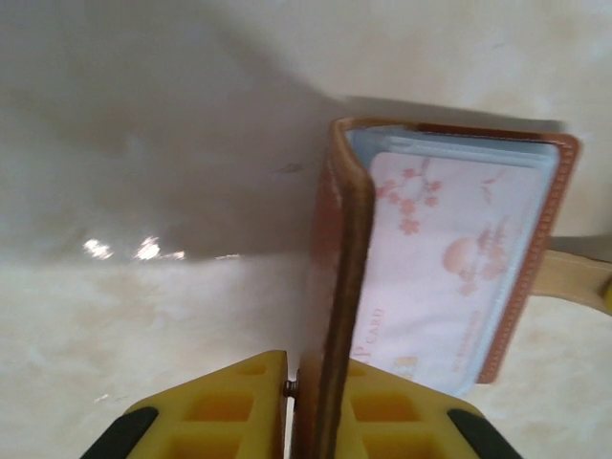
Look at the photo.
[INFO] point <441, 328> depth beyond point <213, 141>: 0.022 meters.
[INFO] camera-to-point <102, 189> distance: 0.107 meters.
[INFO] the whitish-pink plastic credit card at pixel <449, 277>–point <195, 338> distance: 0.089 meters.
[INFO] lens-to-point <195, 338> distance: 0.133 meters.
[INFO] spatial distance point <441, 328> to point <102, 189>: 0.116 meters.
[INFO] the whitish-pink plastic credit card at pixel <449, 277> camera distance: 0.121 meters.
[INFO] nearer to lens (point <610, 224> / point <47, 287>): Point <47, 287>.
